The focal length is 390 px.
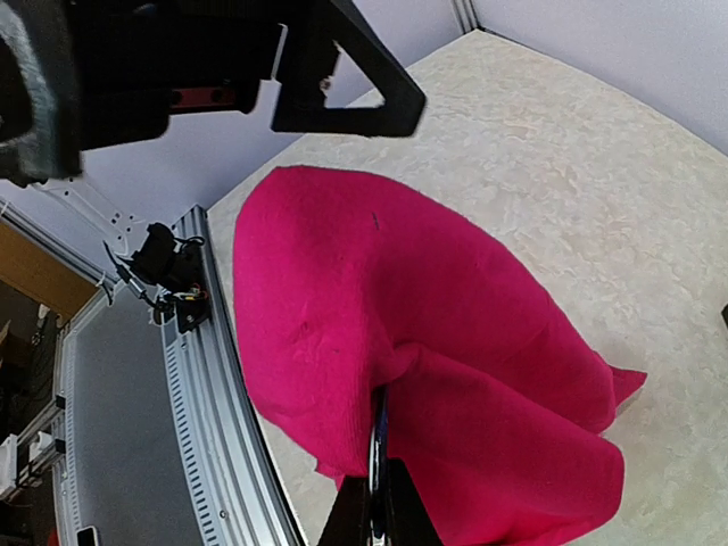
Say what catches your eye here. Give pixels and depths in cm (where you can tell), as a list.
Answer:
- garment [455,341]
- brooch [377,438]: 8.3 cm

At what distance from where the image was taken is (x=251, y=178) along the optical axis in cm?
74.1

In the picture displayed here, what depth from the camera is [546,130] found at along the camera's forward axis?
0.491m

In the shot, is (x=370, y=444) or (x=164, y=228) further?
(x=164, y=228)

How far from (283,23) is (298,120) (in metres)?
0.041

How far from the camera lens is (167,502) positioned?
1.417 ft

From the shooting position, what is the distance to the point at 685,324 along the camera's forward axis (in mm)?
296

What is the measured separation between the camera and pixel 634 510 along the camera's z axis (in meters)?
0.241

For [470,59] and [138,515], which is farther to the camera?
[470,59]

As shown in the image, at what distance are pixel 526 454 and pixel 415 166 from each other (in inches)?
19.36

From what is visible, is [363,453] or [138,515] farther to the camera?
[138,515]

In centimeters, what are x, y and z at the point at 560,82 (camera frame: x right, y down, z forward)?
(31.7, -31.5, 53.0)

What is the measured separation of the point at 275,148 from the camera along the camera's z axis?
774 mm

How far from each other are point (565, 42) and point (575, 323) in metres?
0.506

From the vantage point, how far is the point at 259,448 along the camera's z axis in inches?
16.80

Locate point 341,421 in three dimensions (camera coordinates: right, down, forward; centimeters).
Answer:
(-0.6, 3.4, 8.4)

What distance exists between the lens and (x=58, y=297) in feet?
4.574

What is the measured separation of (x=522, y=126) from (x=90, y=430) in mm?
926
